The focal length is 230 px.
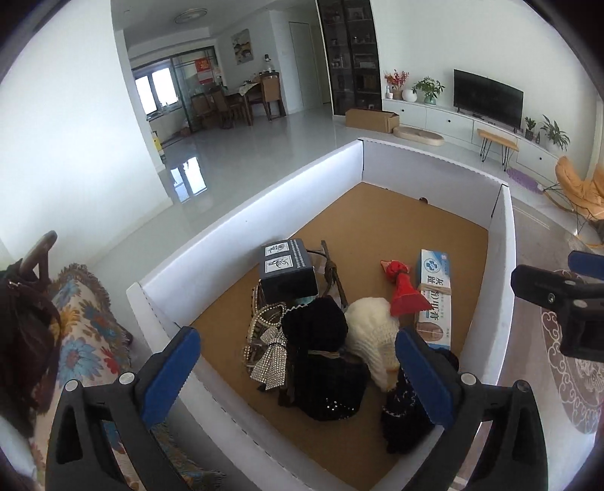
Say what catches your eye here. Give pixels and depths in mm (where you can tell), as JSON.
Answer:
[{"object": "floral cushion", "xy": [87, 332]}, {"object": "long medicine box", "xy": [434, 295], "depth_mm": 249}, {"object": "white knit hat", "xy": [372, 334], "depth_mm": 214}, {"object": "red pouch", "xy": [404, 291], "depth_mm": 231}, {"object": "dark blue carton", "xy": [289, 272], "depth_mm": 245}, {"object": "rhinestone bow", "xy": [270, 357], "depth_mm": 203}]

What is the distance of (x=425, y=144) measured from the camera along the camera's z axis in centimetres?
200.2

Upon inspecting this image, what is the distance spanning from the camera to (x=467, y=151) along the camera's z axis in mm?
1853

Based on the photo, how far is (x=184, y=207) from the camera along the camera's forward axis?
1771mm

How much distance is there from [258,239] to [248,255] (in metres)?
0.028

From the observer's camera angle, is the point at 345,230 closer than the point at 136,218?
Yes

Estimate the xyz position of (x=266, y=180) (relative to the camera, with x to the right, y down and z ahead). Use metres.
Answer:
(-0.244, -0.676, 1.836)

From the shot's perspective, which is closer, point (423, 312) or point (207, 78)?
point (423, 312)

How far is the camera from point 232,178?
1990mm

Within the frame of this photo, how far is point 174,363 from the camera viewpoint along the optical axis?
0.075 metres

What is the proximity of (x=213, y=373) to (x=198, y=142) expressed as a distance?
4.134m

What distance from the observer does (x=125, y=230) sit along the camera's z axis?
1512 mm

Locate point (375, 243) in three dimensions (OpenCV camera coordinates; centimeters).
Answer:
(12.6, -3.1, 35.6)

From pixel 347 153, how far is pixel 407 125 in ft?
8.998

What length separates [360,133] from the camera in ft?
7.836

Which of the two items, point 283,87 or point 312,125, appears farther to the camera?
point 283,87

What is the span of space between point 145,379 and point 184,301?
0.237 metres

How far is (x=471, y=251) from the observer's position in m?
0.308
